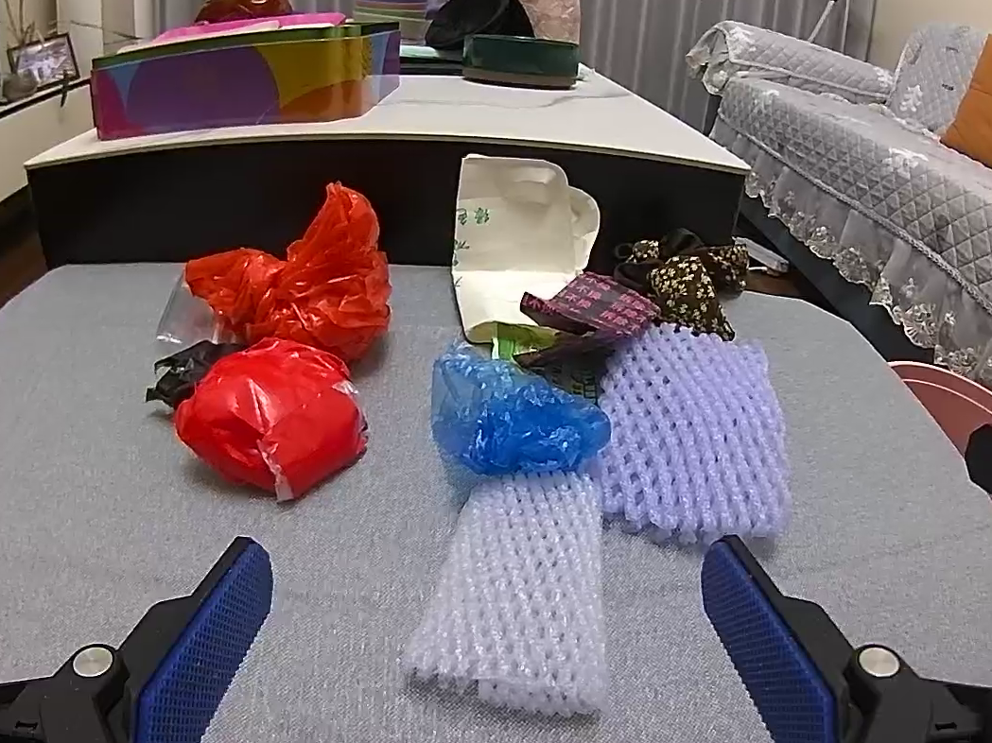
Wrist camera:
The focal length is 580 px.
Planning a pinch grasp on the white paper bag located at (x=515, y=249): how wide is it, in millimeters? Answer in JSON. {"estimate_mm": 92}
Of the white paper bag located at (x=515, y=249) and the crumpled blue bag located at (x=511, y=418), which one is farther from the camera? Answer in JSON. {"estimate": "white paper bag"}
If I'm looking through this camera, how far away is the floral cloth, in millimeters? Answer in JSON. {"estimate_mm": 332}
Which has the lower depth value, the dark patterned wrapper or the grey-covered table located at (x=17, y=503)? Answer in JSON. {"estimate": "grey-covered table"}
